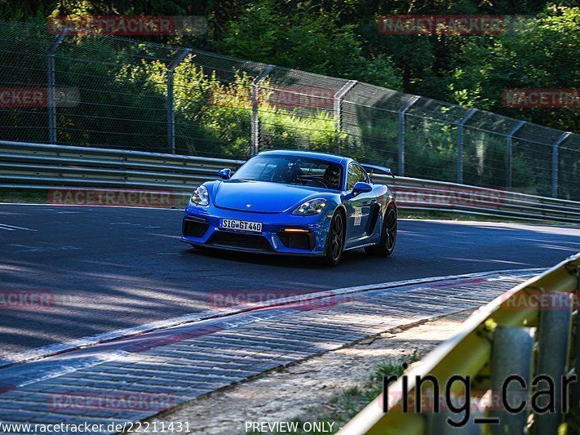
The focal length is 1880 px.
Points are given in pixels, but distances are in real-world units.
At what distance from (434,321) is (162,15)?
2071 inches

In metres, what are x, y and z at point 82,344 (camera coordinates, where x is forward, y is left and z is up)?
(12.36, 1.36, -0.83)

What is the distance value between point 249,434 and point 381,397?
4082 mm

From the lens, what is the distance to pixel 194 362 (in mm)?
11430

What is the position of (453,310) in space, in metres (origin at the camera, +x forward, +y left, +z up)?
(17.05, -1.48, -0.84)

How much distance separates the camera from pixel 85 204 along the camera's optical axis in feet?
110

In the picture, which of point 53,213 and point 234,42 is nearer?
point 53,213

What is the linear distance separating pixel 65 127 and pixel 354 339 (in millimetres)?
23246

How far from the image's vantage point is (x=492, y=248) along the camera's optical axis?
103ft

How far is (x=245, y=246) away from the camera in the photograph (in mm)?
21187

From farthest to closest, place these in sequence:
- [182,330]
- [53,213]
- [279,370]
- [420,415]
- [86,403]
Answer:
[53,213] > [182,330] > [279,370] > [86,403] > [420,415]

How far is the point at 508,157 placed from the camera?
58970mm

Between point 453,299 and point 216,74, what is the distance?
945 inches

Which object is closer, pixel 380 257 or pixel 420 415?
pixel 420 415

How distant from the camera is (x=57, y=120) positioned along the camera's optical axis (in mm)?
36187

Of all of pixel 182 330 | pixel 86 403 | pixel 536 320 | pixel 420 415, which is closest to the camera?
pixel 420 415

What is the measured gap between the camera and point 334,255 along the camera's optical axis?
22297mm

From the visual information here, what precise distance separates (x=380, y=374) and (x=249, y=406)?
176 centimetres

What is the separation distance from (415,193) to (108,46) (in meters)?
14.0

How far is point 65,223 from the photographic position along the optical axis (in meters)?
25.8

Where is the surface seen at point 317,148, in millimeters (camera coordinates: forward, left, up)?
(47813, -704, 1740)

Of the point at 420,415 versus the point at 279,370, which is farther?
the point at 279,370

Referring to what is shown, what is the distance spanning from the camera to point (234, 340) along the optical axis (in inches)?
510
